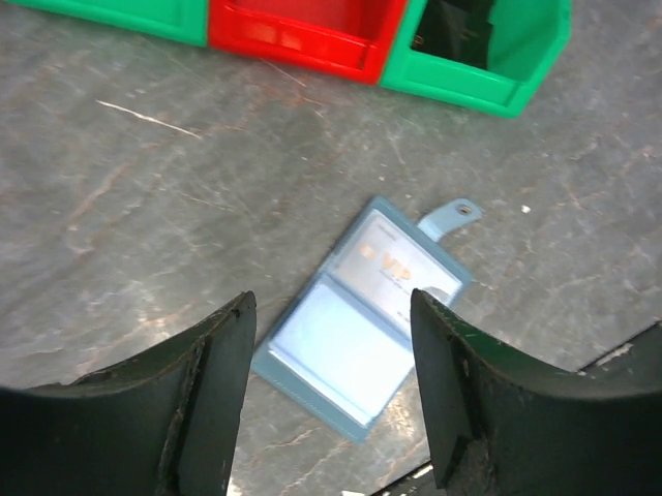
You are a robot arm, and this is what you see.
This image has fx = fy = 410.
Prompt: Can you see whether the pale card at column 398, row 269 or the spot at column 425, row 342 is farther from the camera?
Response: The pale card at column 398, row 269.

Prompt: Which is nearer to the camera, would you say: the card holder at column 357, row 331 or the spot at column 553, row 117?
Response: The card holder at column 357, row 331.

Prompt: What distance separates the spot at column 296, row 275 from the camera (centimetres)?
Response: 30 centimetres.

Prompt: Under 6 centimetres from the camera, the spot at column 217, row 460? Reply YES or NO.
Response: NO.

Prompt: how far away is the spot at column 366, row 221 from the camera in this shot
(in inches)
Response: 12 inches.

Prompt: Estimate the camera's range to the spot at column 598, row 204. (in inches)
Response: 15 inches.

